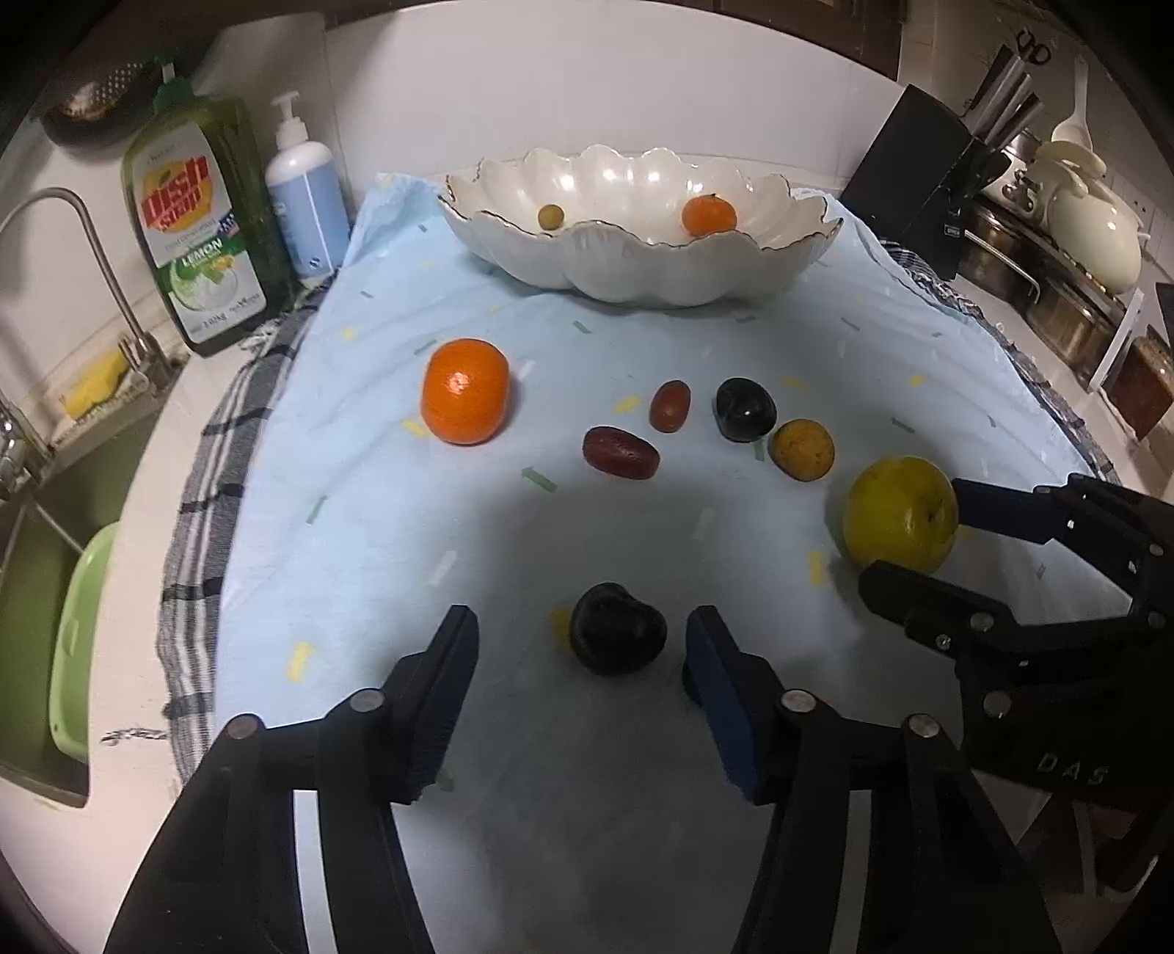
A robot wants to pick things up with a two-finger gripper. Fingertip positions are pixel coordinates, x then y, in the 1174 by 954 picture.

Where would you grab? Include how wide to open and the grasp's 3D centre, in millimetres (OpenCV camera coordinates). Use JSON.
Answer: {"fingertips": [[401, 428], [539, 392]], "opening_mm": 62, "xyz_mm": [-49, -39, 190]}

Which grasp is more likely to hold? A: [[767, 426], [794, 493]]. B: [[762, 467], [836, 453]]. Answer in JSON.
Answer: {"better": "B", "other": "blocked"}

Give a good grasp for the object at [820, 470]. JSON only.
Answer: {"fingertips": [[756, 486], [837, 435]]}

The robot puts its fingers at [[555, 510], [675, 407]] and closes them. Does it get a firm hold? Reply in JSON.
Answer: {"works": false, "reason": "slips"}

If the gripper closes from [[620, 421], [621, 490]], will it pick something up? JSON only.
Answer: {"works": true}

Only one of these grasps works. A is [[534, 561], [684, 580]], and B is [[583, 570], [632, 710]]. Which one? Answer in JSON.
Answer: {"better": "B", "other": "slips"}

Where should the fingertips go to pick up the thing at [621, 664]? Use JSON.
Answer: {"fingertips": [[537, 619], [695, 646]]}

